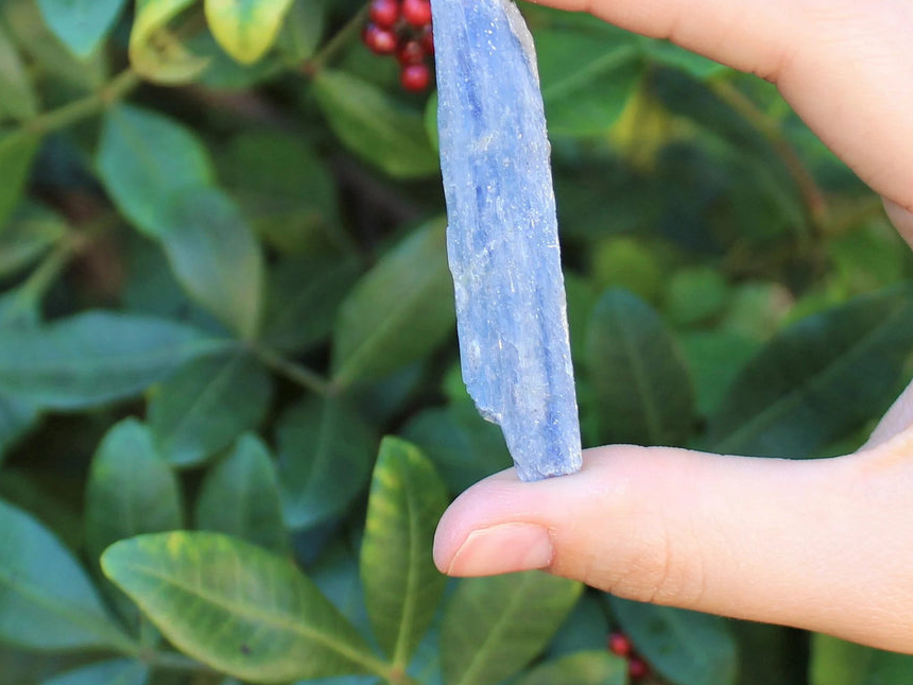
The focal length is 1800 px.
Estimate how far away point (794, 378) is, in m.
0.320
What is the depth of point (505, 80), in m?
0.262
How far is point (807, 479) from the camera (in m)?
0.256
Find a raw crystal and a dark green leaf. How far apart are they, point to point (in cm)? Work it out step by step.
Raw crystal: at (504, 222), depth: about 26.1 cm
Dark green leaf: at (236, 605), depth: about 26.9 cm
Difference in the image plane: about 7.0 cm
Depth difference = 26.9 - 26.1 = 0.8 cm
Total distance = sqrt(difference in the image plane^2 + depth difference^2) = sqrt(7.0^2 + 0.8^2) = 7.0 cm
